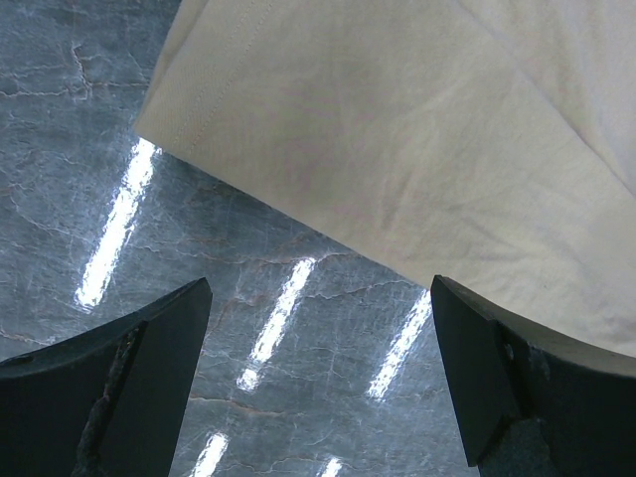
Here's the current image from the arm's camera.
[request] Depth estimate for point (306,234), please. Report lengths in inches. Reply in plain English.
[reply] Point (306,234) appears at a camera distance of 7.8 in.
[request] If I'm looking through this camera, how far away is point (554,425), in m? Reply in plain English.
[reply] From the viewpoint of this photo, point (554,425) is 0.071 m away.
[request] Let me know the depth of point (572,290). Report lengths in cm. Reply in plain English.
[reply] The camera sees point (572,290) at a depth of 24.3 cm.
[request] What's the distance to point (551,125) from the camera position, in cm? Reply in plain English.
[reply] The estimated depth of point (551,125) from the camera is 20.8 cm.
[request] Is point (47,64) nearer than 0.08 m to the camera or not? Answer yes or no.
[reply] no
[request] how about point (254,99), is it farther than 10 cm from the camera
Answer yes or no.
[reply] yes
